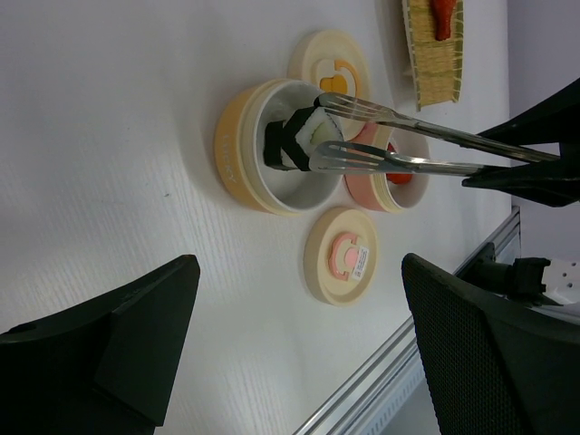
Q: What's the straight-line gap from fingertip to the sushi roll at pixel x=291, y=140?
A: I estimate 15.4cm.
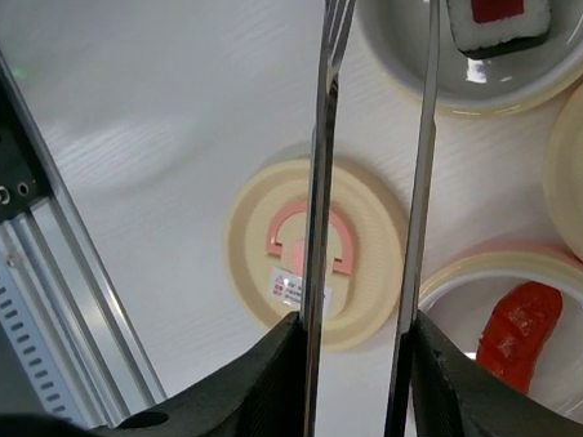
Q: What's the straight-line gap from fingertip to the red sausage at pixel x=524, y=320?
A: I estimate 10.9cm.
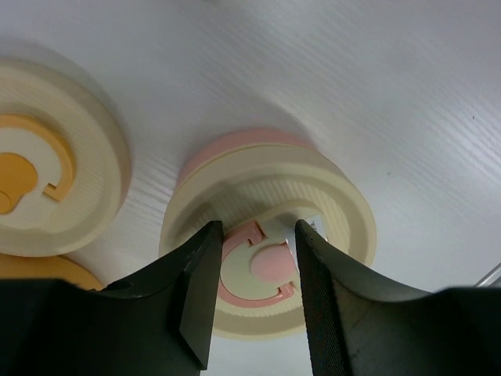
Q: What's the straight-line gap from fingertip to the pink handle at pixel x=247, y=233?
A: I estimate 0.7cm.
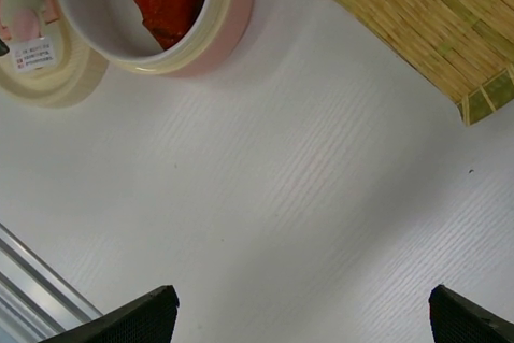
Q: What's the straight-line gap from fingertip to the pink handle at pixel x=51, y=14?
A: I estimate 30.2cm.
